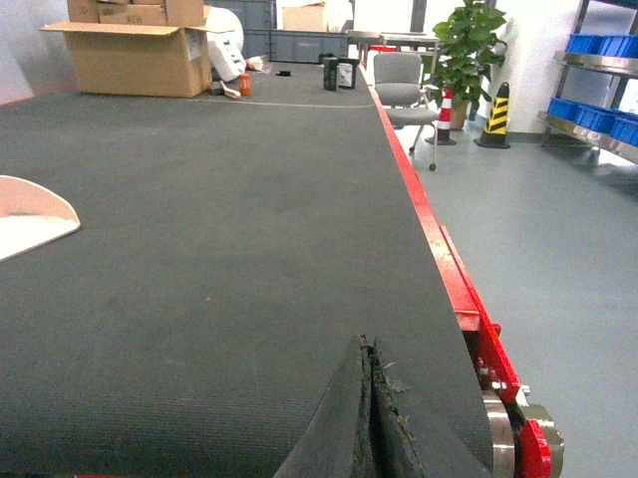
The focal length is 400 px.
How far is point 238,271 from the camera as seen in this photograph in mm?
516

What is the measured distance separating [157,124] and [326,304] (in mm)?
965

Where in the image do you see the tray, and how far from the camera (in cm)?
(31,214), 61.8 cm

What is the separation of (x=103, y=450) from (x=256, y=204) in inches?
17.98

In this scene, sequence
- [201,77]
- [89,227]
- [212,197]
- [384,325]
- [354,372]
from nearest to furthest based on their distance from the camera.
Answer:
[354,372] < [384,325] < [89,227] < [212,197] < [201,77]

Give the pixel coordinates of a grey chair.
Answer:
[401, 85]

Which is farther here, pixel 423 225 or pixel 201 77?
pixel 201 77

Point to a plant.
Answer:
(465, 41)

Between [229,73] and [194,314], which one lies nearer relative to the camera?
[194,314]

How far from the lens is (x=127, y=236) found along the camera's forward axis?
0.586 metres

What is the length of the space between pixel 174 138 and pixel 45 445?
871mm

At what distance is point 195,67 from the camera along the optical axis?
5.160 ft

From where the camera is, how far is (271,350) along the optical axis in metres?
0.396

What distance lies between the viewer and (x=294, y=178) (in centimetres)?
83.1

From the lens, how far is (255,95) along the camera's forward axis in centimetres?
166.9

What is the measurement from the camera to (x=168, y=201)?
2.315ft

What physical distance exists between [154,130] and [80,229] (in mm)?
607

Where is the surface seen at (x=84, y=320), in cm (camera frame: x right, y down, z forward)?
(-25.9, 7.6, 42.3)

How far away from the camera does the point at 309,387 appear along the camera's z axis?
36.0 centimetres

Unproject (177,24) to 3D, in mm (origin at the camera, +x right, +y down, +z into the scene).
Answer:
(-548, -822, 1451)
